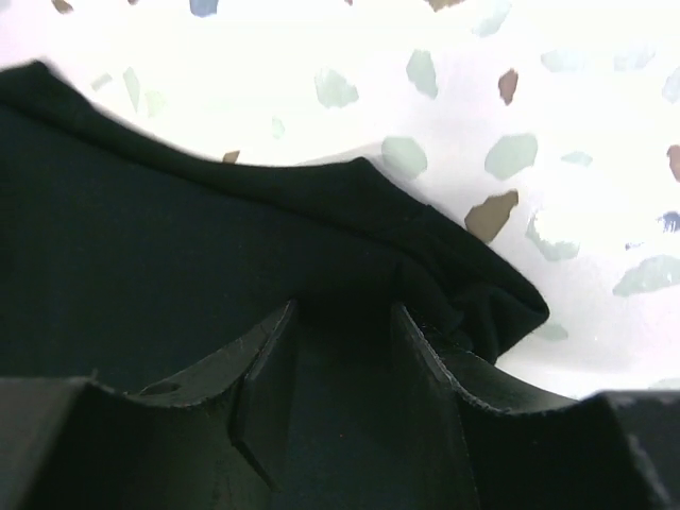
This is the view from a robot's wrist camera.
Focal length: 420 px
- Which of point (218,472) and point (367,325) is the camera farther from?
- Point (367,325)
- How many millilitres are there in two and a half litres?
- 2500 millilitres
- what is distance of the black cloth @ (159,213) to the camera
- Approximately 0.159 meters
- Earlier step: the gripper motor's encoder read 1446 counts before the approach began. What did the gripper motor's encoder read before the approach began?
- It read 1446 counts.
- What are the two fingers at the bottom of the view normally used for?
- They are used for gripping and picking up objects.
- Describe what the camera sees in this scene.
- A piece of dark fabric with folded, wrinkled edges lies on a pale surface with a speckled, terrazzo-like pattern. Two dark gripper fingers reach in from the bottom of the view, over the fabric.
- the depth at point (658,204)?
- Approximately 0.118 meters
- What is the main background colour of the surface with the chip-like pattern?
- It is mostly white.
